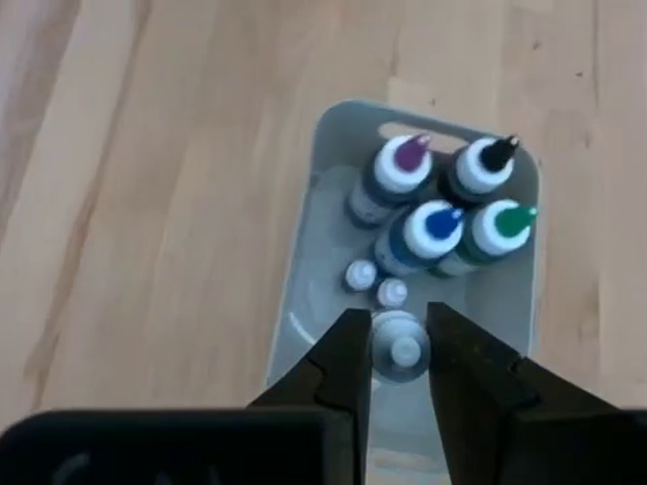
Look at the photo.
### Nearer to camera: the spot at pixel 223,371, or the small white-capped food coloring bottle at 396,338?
The small white-capped food coloring bottle at 396,338

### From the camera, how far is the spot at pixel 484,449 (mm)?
About 65 millimetres

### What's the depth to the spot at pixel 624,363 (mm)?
About 313 millimetres

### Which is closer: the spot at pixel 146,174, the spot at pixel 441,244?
The spot at pixel 441,244

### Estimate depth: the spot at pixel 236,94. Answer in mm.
About 328 millimetres

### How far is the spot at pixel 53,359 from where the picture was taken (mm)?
About 278 millimetres

